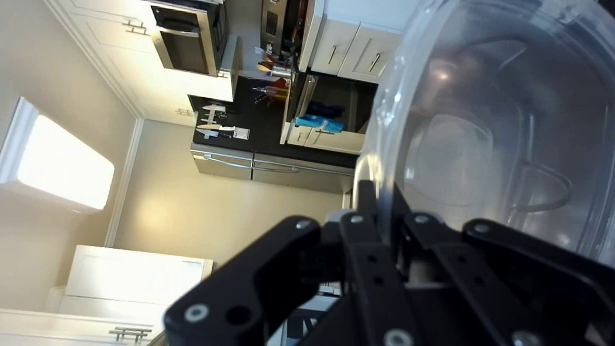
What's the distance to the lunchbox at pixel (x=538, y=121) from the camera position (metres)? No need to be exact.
0.19 m.
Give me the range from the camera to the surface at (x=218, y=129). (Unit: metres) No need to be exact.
3.81 m.
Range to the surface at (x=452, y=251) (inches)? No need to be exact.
4 in.
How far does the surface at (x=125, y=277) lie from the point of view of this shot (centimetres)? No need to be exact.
305 cm.
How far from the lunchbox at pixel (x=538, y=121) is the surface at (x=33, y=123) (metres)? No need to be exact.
2.86 m.
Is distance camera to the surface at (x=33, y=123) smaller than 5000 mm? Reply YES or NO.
YES.
